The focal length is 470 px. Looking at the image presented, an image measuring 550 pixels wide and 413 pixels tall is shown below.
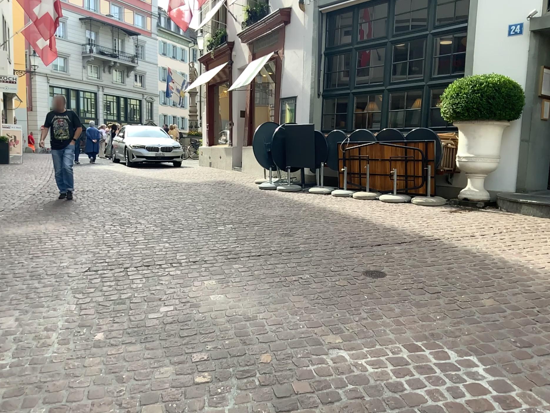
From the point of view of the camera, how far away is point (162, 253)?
441 cm

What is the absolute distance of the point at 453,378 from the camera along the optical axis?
2.25 metres

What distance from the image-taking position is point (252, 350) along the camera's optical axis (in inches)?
100

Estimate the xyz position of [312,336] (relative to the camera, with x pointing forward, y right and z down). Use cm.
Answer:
(269, 22, 75)

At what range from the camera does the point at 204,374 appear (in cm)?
233

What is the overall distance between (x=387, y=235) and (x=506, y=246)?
43.6 inches

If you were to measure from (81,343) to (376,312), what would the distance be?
70.3 inches

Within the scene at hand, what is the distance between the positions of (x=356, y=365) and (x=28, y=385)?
1.61 metres

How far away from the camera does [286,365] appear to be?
2389 mm

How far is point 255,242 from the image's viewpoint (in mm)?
4724

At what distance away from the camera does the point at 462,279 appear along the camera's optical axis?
11.6 feet

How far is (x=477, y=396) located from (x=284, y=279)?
175 centimetres

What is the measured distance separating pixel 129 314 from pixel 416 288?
199cm

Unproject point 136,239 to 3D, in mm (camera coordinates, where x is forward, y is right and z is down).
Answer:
(4901, -1455, 351)

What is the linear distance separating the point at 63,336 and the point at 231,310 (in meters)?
1.01

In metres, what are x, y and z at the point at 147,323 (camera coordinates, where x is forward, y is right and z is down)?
(2.90, -0.79, 0.73)

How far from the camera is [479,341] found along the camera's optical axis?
102 inches

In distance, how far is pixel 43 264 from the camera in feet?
13.4
